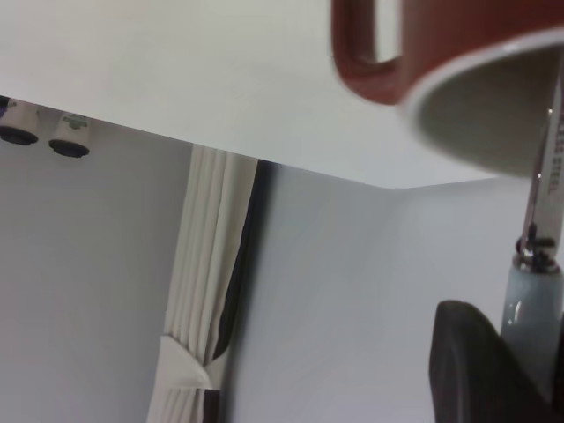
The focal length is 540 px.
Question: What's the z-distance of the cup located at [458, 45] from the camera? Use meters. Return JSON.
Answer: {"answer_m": 0.08}

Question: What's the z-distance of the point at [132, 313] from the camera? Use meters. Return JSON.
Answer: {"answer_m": 1.36}

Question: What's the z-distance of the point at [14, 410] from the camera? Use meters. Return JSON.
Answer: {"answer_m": 1.29}

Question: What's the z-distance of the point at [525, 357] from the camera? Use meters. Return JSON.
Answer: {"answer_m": 0.10}

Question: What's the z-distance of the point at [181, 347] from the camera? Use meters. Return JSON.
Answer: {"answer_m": 1.23}

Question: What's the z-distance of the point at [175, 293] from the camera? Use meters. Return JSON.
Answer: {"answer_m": 1.29}

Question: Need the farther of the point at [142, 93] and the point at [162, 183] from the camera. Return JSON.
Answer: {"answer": "point at [162, 183]"}

